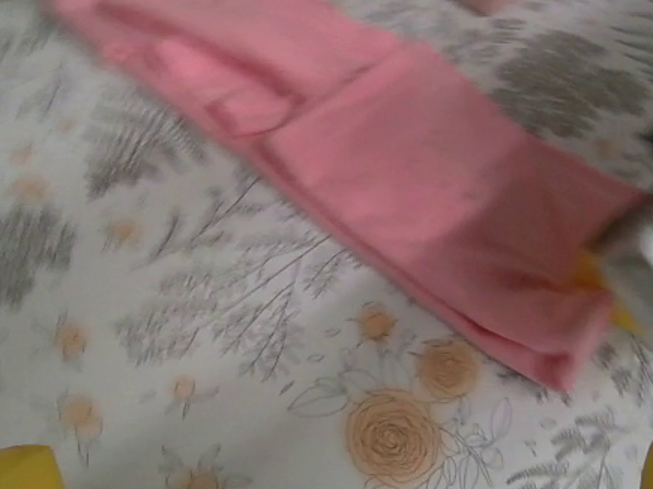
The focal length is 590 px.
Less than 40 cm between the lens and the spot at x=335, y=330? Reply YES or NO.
YES
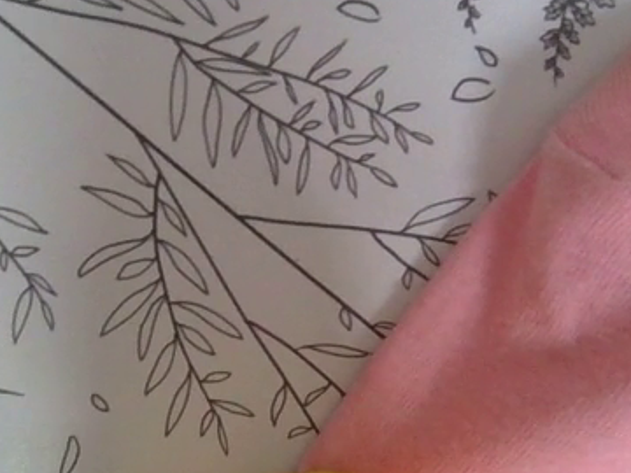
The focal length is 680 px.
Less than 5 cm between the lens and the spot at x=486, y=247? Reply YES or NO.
NO
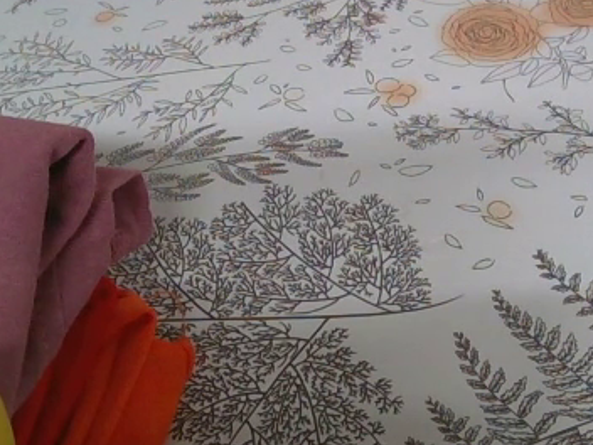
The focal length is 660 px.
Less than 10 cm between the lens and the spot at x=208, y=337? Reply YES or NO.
NO
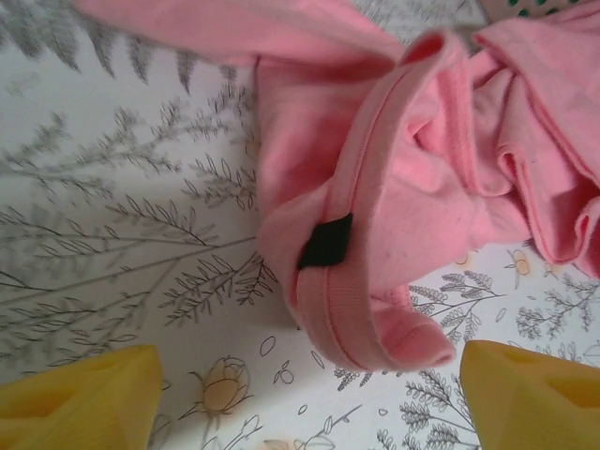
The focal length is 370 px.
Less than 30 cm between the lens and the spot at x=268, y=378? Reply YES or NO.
YES
